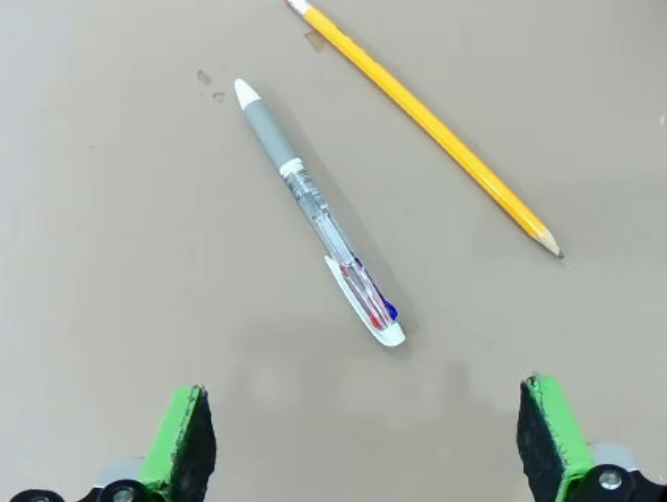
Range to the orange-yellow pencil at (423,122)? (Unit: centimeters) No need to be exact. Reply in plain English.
From where the picture was taken, the orange-yellow pencil at (423,122) is about 24 centimeters away.
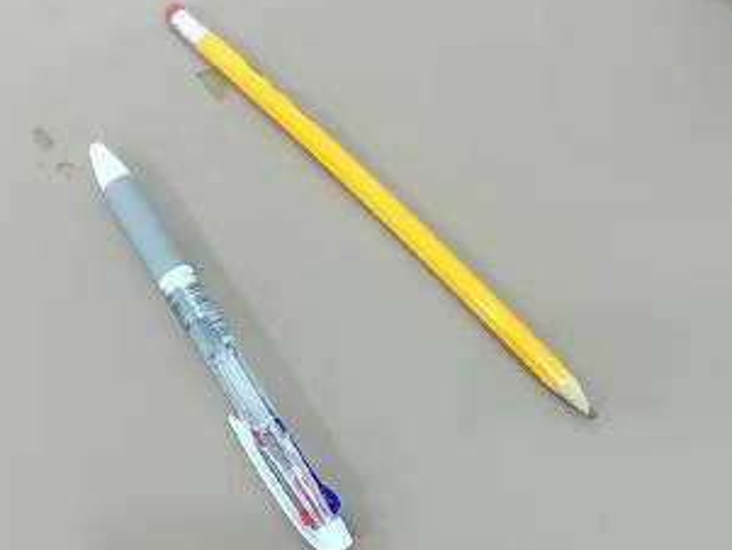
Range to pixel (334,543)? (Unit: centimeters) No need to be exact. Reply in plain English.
From where the picture was taken, pixel (334,543) is about 23 centimeters away.
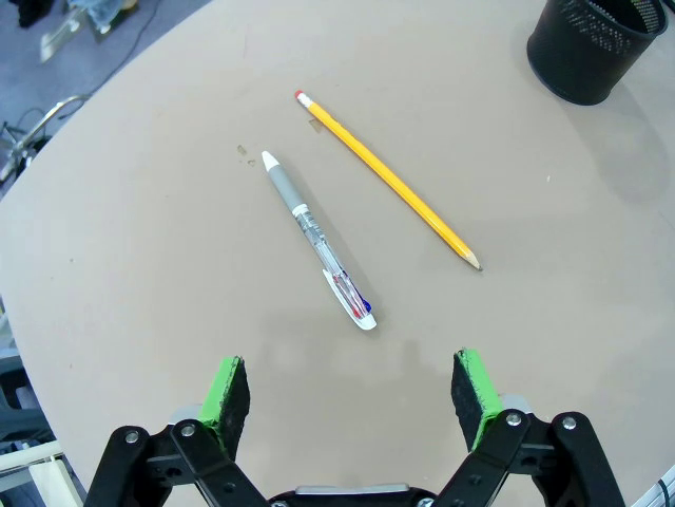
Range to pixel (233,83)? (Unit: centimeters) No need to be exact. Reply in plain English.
From where the picture was taken, pixel (233,83) is about 28 centimeters away.
